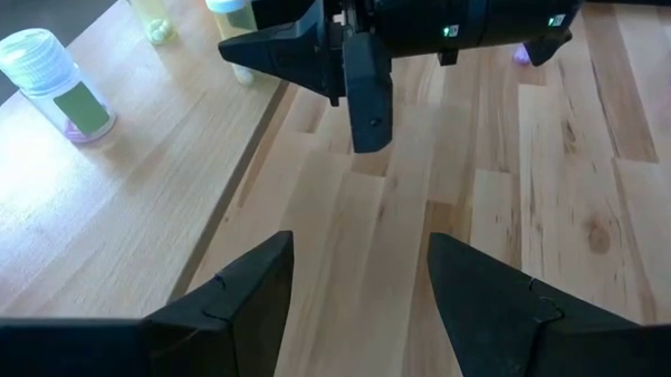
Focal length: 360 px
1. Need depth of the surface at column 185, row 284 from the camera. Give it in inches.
7.0
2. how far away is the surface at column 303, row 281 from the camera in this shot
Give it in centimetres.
32.2
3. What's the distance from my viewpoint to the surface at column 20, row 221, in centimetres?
19.9
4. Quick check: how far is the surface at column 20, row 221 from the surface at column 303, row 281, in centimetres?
20.2
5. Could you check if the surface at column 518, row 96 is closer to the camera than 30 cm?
Nope.
